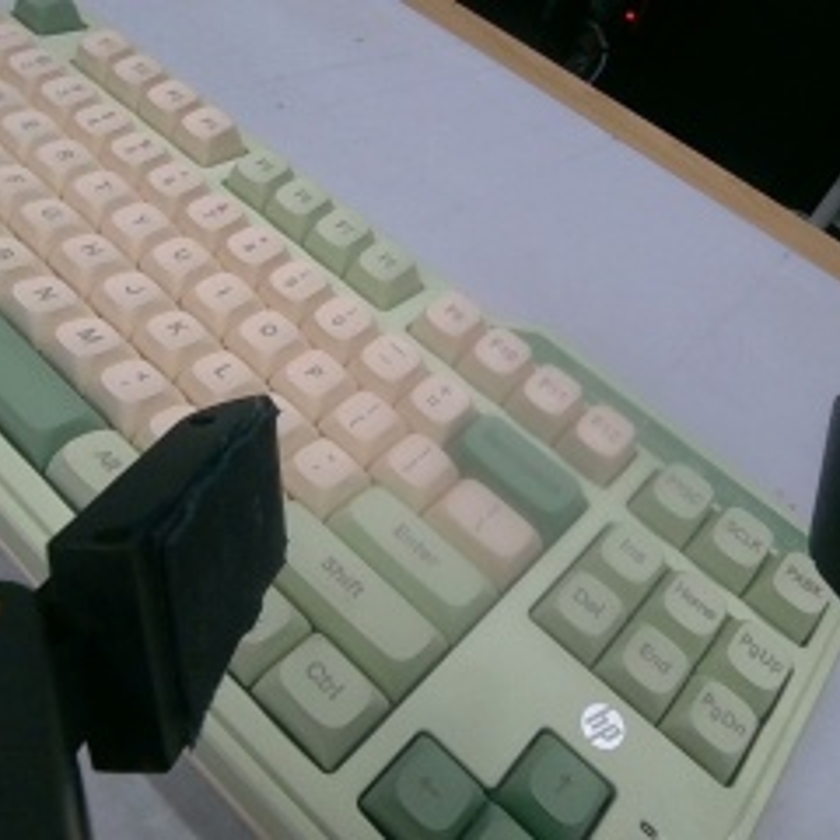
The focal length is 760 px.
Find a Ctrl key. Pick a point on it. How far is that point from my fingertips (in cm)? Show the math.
Where the fingertips would meet: pixel (548, 464), depth: about 11.2 cm
Ctrl key: pixel (316, 694), depth: about 15.0 cm
Forward = object depth - fingertip depth = 15.0 - 11.2 = 3.8 cm
Right of the fingertips: about -4.3 cm
Down from the fingertips: about 4.8 cm
Straight-line distance = sqrt(forward^2 + right^2 + down^2) = sqrt(3.8^2 + (-4.3)^2 + 4.8^2) = 7.5 cm
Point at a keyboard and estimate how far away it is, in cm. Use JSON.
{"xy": [533, 663], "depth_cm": 17.4}
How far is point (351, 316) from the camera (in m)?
0.218
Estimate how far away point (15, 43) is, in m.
0.261
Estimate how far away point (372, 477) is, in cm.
19.4
